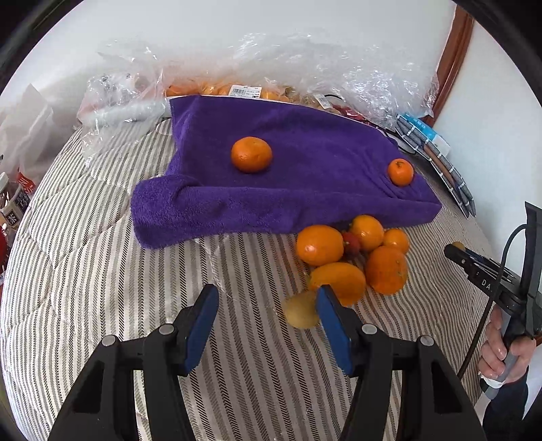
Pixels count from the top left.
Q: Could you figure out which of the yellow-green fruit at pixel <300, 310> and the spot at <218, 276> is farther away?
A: The spot at <218, 276>
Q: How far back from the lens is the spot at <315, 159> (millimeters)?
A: Around 249 millimeters
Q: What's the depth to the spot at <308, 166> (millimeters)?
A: Around 235 millimeters
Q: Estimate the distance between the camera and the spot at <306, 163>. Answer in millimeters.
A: Around 240 millimeters
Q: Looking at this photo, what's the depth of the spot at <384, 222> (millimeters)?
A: Around 199 millimeters
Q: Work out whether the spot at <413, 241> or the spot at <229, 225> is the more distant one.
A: The spot at <413, 241>
